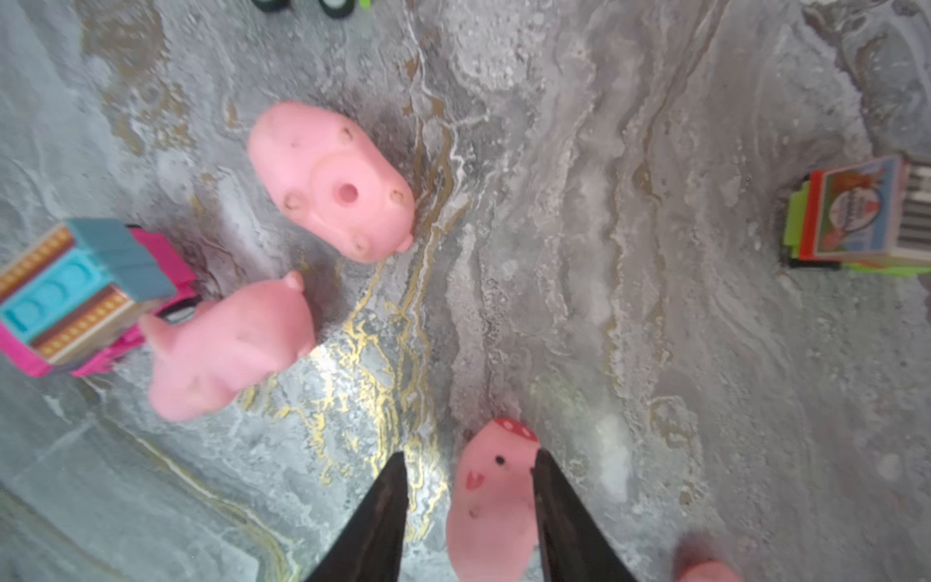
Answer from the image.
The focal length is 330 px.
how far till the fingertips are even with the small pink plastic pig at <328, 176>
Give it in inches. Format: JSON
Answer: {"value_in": 1.1}
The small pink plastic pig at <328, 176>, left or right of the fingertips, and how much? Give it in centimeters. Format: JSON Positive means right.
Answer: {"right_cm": -3.8}
